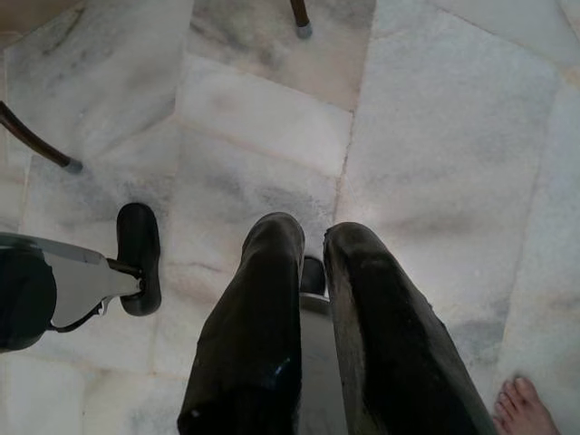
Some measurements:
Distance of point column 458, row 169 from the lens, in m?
0.626 m

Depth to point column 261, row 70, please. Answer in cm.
62.9 cm

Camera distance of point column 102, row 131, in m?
0.642 m

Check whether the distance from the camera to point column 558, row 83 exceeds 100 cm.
no

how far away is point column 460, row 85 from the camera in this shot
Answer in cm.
61.9 cm

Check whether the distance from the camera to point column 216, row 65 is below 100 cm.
yes

